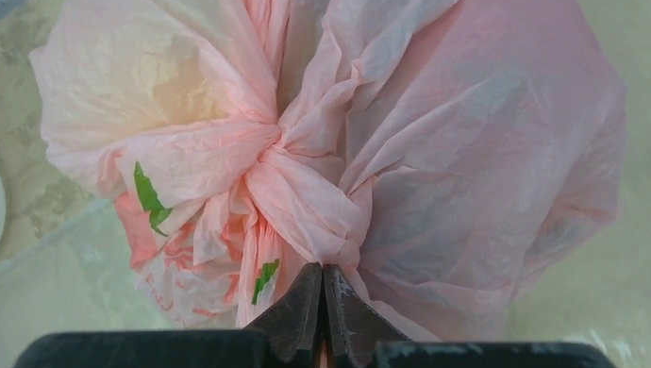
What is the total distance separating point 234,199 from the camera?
0.488ft

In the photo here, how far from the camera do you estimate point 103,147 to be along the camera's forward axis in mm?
161

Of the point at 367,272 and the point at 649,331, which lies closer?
the point at 367,272

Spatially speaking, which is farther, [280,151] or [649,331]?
[649,331]

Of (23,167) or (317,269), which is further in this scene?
(23,167)

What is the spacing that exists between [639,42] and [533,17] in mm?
88

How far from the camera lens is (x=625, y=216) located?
194 mm

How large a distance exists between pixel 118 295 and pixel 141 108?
199mm

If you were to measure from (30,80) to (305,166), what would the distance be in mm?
341

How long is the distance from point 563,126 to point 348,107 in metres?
0.078

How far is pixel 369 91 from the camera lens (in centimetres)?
15.1

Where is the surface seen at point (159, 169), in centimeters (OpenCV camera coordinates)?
(-6.0, -0.5, 14.9)

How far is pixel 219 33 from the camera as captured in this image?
150 millimetres

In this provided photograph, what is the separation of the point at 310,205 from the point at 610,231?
0.516 ft

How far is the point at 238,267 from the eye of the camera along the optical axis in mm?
154

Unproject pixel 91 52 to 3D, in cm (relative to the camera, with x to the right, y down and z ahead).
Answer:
(-8.9, -5.0, 15.9)

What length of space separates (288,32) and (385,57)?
0.131 ft

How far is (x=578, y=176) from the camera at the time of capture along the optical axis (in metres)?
0.157

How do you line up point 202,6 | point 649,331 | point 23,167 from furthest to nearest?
1. point 23,167
2. point 649,331
3. point 202,6

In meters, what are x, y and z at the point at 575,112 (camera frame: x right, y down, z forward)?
(0.091, -0.026, 0.149)

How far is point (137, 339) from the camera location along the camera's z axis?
32 mm

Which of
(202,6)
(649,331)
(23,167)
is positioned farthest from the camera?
(23,167)

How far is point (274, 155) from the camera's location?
0.472 feet
